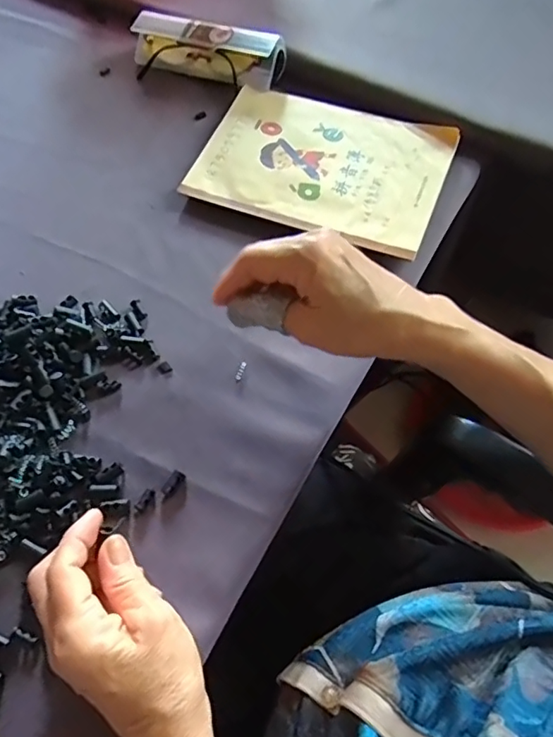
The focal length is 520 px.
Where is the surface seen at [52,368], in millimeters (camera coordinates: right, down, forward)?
(-163, 0, 380)

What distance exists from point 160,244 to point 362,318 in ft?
0.736

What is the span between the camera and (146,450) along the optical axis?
1.190 feet

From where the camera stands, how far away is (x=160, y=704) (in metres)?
0.253

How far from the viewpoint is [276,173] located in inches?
17.92

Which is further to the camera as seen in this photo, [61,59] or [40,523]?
[61,59]

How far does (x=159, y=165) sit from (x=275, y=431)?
28.0 cm

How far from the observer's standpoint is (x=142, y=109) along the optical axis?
52.1 cm

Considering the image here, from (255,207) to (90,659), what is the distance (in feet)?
1.121

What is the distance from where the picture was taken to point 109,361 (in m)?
0.389

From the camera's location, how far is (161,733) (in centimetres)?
25.0

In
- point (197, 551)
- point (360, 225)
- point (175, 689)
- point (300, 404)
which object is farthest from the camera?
point (360, 225)

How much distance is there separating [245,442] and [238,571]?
8.4 cm

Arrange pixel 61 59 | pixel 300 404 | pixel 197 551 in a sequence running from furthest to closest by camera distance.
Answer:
pixel 61 59, pixel 300 404, pixel 197 551

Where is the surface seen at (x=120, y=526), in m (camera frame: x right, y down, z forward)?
(-0.102, 0.103, 0.340)

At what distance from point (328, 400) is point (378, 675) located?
0.169 meters

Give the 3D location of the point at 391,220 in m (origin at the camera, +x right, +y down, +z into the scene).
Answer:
(0.095, -0.121, 0.429)

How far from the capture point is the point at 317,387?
0.375 metres

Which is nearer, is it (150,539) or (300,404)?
(150,539)

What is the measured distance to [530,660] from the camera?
0.277m

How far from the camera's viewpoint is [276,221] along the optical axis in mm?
435

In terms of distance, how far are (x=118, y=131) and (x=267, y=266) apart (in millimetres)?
314
